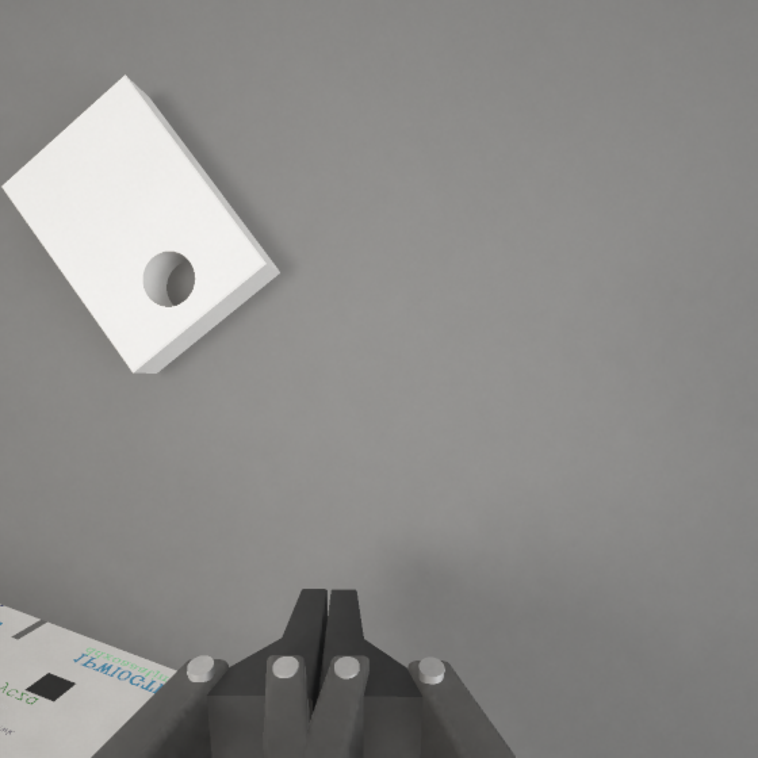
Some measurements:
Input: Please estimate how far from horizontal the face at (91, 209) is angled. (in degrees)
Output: 0
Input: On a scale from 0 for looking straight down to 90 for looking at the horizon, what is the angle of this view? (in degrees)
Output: 8
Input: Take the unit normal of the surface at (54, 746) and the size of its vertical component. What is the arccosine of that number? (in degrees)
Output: 90
